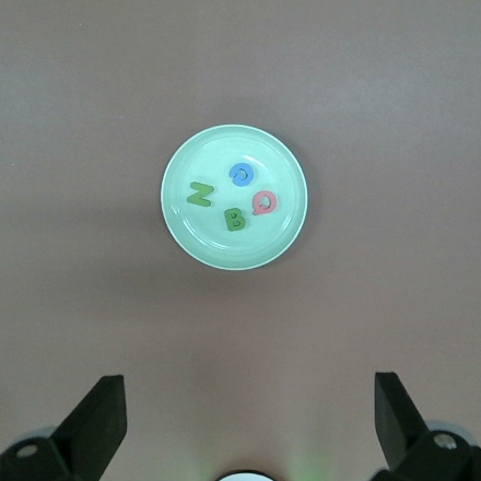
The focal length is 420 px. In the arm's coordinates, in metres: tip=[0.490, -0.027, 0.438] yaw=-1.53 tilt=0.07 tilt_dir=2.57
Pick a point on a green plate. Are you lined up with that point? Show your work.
Green plate: pixel (233, 186)
Where the gripper would land: (280, 214)
Error right in the image: about -0.065 m
Error up in the image: about 0.041 m
Image right, in the arm's axes = (cos(yaw), sin(yaw)) = (cos(-1.53), sin(-1.53)) = (0.041, -0.999)
Image up, in the arm's axes = (-sin(yaw), cos(yaw)) = (0.999, 0.041)
Move = error right * image right + error up * image up = -0.065 * (0.041, -0.999) + 0.041 * (0.999, 0.041) = (0.038, 0.067) m
New position = tip + move = (0.490, -0.027) + (0.038, 0.067) = (0.528, 0.040) m
Length of the move = sqrt(0.038^2 + 0.067^2) = 0.077 m
Lined up (within 0.02 m)? 0.077 >= 0.02, so no
